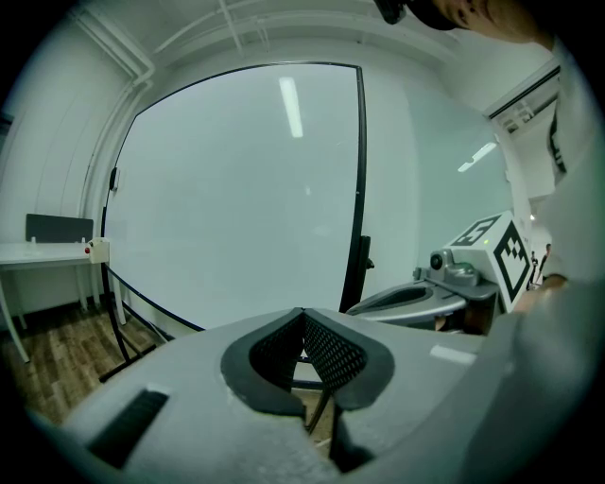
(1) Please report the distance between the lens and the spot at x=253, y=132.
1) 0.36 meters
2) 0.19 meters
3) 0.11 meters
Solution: 1
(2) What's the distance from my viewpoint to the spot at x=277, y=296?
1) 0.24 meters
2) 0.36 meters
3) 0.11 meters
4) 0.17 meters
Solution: 2
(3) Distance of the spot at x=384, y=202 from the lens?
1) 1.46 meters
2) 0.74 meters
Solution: 2
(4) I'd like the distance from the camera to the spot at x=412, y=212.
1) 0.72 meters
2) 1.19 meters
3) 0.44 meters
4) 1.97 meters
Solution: 1
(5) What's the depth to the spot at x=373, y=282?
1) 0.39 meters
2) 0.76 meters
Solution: 2
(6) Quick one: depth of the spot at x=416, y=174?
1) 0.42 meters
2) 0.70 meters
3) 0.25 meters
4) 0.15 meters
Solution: 2
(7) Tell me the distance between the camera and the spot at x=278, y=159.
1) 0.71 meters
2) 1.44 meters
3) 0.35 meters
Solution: 3
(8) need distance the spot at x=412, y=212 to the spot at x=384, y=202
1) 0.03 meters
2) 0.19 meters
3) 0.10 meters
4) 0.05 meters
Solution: 2
